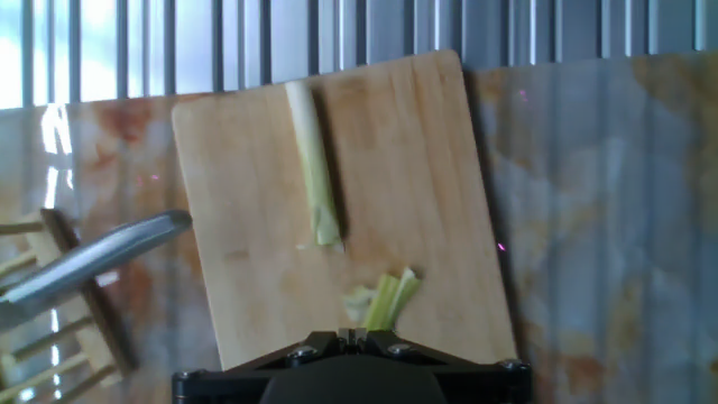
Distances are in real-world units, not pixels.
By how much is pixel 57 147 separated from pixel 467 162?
0.34 m

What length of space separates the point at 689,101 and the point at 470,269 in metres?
0.23

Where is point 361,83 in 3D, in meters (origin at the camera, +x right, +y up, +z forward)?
(0.000, 0.090, 0.404)

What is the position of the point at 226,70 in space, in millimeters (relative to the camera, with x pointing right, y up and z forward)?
(-113, 105, 420)

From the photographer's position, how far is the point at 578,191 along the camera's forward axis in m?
0.42

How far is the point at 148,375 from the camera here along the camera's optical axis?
1.383 ft

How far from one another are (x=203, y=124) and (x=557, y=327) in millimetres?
332

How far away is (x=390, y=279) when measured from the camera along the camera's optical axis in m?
0.40

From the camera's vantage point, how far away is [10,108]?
16.52 inches

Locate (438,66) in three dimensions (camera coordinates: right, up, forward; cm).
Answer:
(6.0, 10.3, 40.3)

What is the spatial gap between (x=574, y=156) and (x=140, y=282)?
37.3 centimetres

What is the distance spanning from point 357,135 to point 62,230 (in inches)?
10.07

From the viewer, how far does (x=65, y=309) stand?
1.353 feet

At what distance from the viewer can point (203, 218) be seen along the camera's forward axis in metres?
0.41

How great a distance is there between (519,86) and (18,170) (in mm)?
419

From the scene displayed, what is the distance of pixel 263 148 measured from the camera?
403 millimetres

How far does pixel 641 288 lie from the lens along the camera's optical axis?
1.382 ft

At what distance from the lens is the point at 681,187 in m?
0.42
